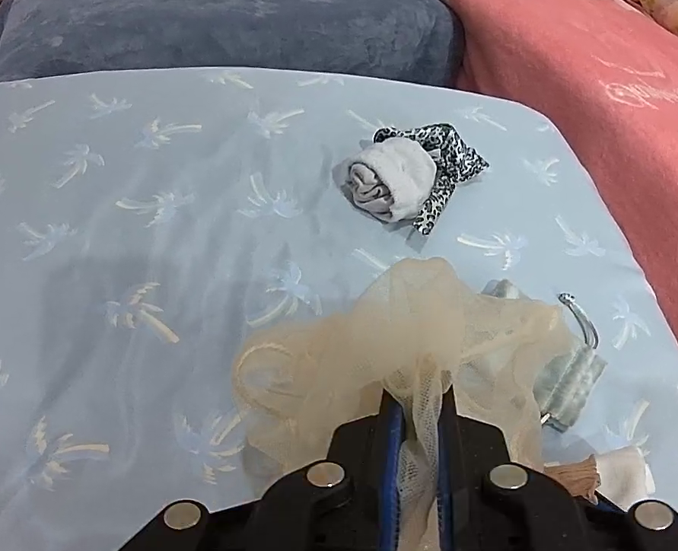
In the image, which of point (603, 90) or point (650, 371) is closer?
point (650, 371)

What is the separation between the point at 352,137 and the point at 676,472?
36.5 centimetres

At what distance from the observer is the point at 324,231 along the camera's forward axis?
32.2 centimetres

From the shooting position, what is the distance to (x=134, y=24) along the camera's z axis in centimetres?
48.0

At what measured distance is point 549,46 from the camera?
20.99 inches

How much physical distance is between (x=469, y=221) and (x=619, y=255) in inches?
5.72

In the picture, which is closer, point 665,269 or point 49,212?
point 49,212

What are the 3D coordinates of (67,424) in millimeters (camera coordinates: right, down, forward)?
(-153, 80, 217)

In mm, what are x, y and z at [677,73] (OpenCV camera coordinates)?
(574, -359, 601)

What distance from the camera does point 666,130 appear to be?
17.09 inches

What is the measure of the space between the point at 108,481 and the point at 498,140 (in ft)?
1.40

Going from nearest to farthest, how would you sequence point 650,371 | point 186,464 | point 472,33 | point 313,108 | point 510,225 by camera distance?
point 186,464 → point 650,371 → point 510,225 → point 313,108 → point 472,33

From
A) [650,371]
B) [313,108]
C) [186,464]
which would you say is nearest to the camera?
[186,464]

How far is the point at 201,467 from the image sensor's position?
219 mm

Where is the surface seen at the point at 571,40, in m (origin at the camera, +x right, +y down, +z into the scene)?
(0.315, -0.335, 0.540)

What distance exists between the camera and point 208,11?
53.2 centimetres

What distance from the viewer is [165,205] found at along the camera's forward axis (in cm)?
31.7

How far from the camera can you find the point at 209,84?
0.41 meters

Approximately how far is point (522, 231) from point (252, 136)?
0.23 meters

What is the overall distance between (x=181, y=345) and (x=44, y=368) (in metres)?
0.09

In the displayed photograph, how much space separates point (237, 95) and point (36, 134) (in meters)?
0.20

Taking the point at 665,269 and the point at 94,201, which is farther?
the point at 665,269

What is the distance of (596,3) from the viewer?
2.392 ft
